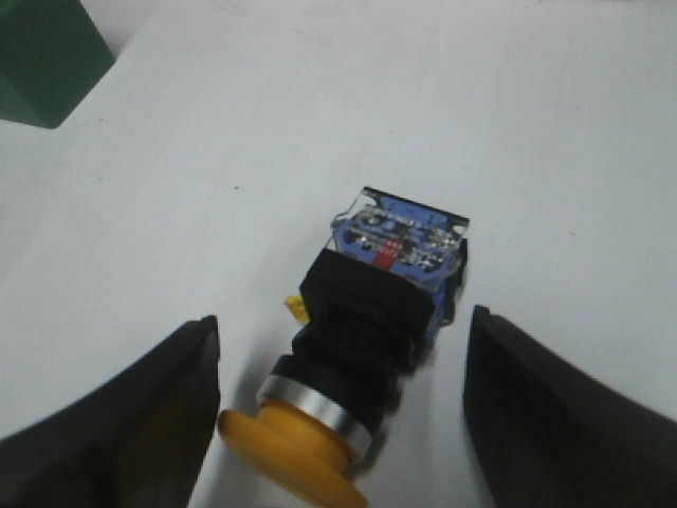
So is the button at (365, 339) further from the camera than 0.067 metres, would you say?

yes

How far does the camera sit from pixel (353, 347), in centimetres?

roughly 12.2 centimetres

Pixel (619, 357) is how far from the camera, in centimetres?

roughly 14.2 centimetres

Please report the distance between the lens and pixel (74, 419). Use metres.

roughly 0.073 metres

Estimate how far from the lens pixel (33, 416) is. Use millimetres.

roughly 162 millimetres

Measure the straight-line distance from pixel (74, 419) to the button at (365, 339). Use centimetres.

roughly 6.6 centimetres

